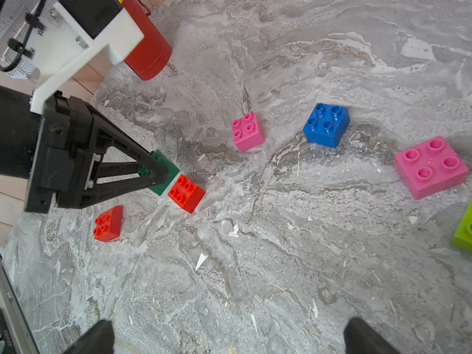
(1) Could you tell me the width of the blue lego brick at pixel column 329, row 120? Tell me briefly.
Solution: Close to 0.038 m.
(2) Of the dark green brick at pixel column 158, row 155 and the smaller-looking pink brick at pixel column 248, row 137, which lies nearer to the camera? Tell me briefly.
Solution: That would be the dark green brick.
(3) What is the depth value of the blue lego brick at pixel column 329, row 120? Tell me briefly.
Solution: Depth: 0.235 m.
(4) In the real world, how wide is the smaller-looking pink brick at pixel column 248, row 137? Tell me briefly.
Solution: I'd estimate 0.035 m.
